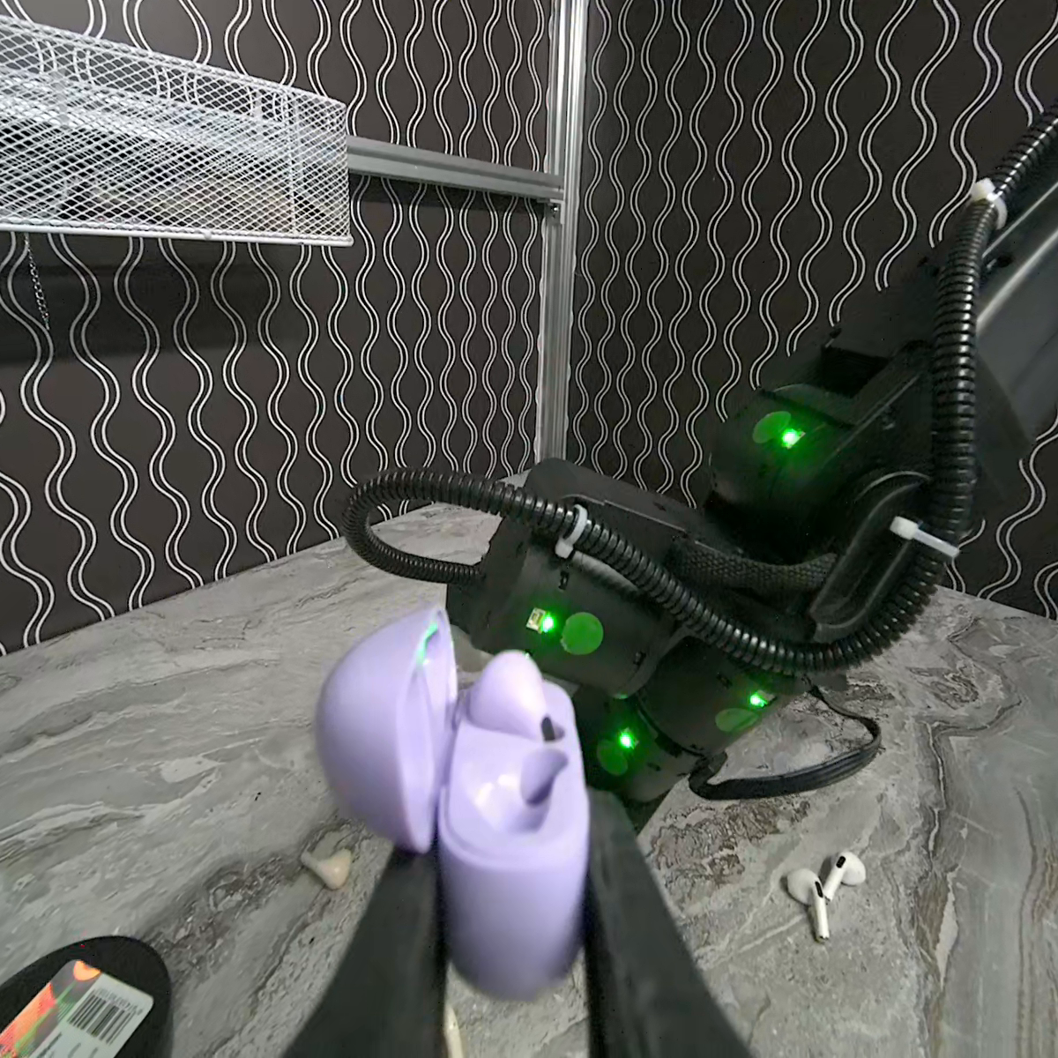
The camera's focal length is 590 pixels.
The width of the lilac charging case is 2.7 cm.
